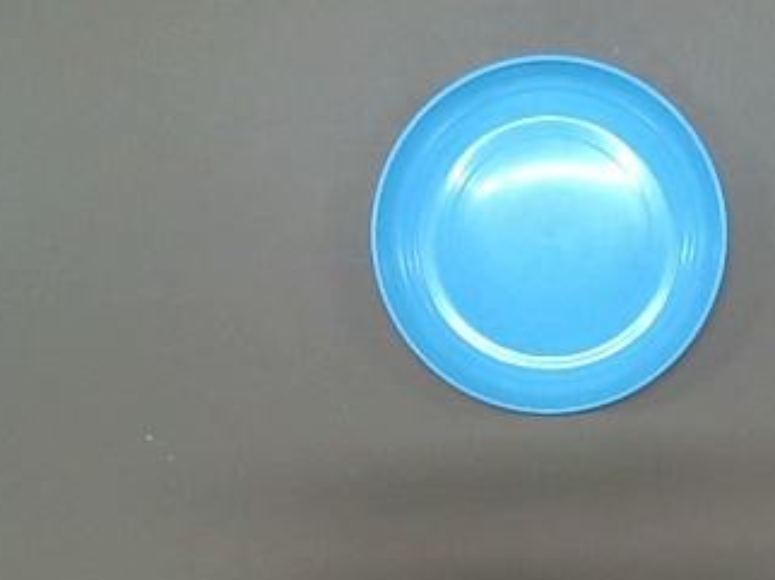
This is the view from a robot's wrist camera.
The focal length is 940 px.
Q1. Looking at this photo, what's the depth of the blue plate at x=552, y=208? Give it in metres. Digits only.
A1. 0.532

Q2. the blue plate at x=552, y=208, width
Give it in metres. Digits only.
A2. 0.198

